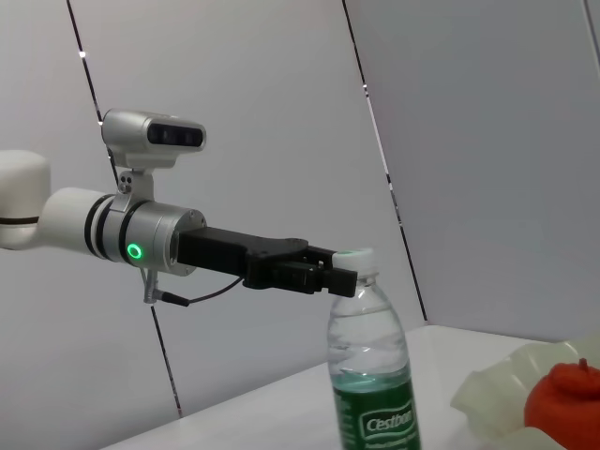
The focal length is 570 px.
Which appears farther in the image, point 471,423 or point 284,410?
point 284,410

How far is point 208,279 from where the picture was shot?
835mm

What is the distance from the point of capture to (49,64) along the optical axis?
771mm

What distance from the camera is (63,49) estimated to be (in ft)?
2.551

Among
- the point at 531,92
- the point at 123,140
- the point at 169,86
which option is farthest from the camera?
the point at 169,86

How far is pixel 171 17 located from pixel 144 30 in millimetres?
43

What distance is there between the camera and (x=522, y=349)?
1.708 ft

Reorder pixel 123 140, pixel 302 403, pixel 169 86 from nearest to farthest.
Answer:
1. pixel 123 140
2. pixel 302 403
3. pixel 169 86

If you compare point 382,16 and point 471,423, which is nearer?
point 471,423

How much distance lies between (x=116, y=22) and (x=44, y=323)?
42.4cm

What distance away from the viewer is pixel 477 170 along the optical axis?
2.424 ft

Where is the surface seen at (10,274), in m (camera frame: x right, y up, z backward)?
(-0.386, -0.063, -0.750)

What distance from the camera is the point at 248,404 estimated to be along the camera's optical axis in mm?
768

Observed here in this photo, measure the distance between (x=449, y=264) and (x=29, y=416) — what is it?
2.012 ft

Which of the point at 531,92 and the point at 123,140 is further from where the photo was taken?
the point at 531,92

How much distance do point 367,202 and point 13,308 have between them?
0.530 m

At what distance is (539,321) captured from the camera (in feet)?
2.344

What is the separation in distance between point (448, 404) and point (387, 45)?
1.680ft

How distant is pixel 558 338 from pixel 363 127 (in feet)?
1.401

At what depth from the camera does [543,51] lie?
60.1cm

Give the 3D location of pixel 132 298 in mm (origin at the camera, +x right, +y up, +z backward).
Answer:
(-243, -101, -800)

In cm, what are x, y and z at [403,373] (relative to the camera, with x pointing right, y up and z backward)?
(6.6, -10.0, -38.5)

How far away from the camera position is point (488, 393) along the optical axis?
0.477 meters
